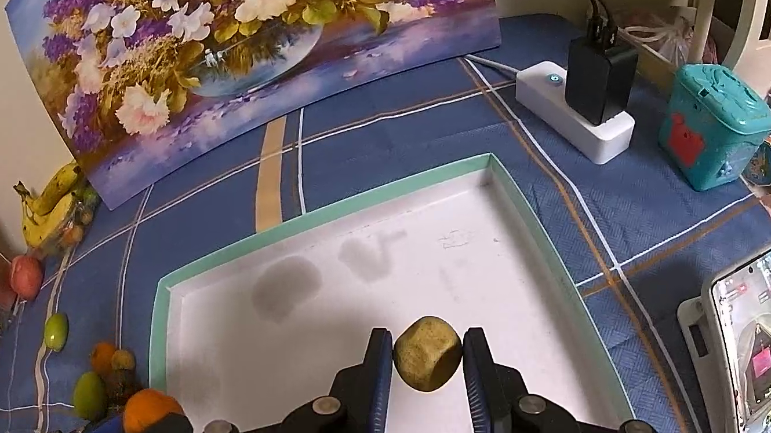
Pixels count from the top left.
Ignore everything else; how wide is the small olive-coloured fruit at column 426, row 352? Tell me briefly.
About 0.024 m.
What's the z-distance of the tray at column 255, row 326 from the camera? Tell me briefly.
0.235 m.
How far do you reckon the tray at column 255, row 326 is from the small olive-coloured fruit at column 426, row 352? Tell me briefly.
roughly 0.174 m
